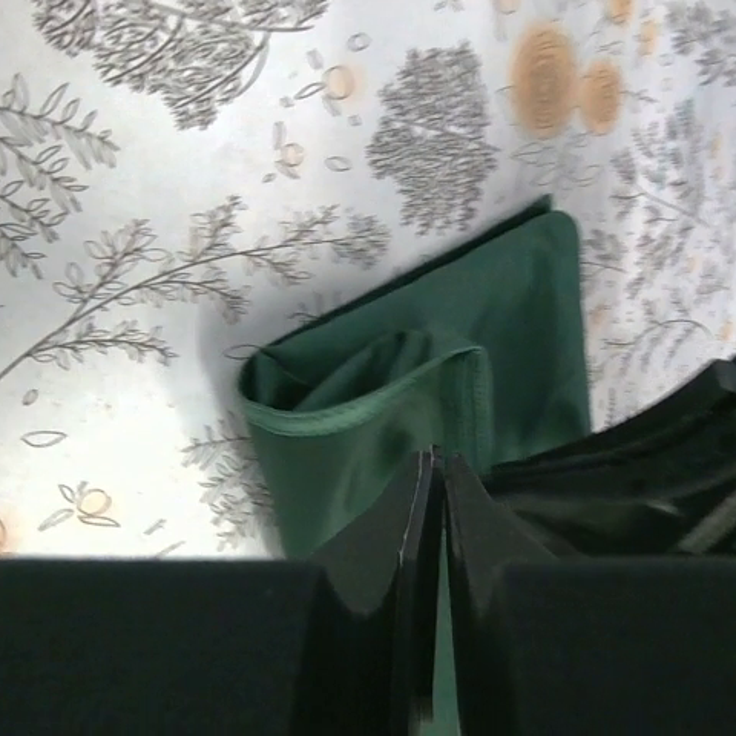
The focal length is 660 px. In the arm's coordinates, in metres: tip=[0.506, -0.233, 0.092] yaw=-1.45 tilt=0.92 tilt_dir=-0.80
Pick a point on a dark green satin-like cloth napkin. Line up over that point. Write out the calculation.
Dark green satin-like cloth napkin: at (442, 364)
Going straight down, the gripper lands at: (319, 401)
Offset right in the picture: about 0.047 m
Offset up in the picture: about -0.002 m
Picture right, in the arm's axes = (cos(yaw), sin(yaw)) = (cos(-1.45), sin(-1.45)) = (0.121, -0.993)
Picture up, in the arm's axes = (-sin(yaw), cos(yaw)) = (0.993, 0.121)
Move = offset right * picture right + offset up * picture up = 0.047 * (0.121, -0.993) + (-0.002) * (0.993, 0.121) = (0.004, -0.047) m
Target = tip + move = (0.506, -0.233) + (0.004, -0.047) = (0.510, -0.280) m
Length of the move = sqrt(0.004^2 + (-0.047)^2) = 0.047 m
Lined up before the move (within 0.02 m)? 0.047 >= 0.02, so no
